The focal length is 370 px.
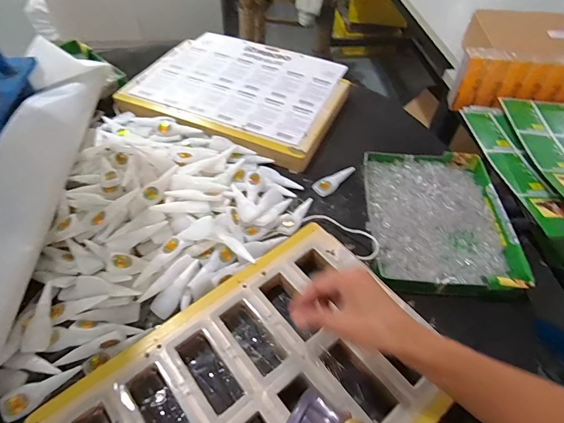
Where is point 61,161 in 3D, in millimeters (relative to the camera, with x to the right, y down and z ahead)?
(-353, -81, 582)

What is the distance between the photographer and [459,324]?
1.682ft

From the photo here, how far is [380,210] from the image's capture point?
0.586m

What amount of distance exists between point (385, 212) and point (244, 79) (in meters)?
0.427

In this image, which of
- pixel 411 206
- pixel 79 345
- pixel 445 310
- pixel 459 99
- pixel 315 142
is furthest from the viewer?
pixel 459 99

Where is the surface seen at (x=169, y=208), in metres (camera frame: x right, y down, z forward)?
(-0.166, -0.004, 0.540)

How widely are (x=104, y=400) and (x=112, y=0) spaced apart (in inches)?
97.93

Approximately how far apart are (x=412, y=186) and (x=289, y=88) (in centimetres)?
33.2

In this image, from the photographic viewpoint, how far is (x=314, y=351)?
1.429ft

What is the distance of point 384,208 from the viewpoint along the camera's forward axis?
58.9cm

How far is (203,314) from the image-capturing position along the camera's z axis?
0.461 metres

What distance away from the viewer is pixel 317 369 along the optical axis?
424mm

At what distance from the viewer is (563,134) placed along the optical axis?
646 millimetres

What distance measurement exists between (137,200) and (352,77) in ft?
7.162

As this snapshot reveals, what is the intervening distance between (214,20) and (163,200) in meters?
2.171

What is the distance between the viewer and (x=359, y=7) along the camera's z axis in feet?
7.645

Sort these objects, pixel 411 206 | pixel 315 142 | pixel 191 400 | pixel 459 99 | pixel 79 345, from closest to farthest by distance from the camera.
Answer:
pixel 191 400, pixel 79 345, pixel 411 206, pixel 315 142, pixel 459 99

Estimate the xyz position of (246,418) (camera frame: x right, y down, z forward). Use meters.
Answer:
(-0.038, 0.221, 0.394)

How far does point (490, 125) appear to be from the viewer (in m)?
0.690

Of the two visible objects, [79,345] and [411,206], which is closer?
[79,345]

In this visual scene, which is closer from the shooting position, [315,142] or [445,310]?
[445,310]

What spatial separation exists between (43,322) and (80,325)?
4.6 centimetres

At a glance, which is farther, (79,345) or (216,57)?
(216,57)
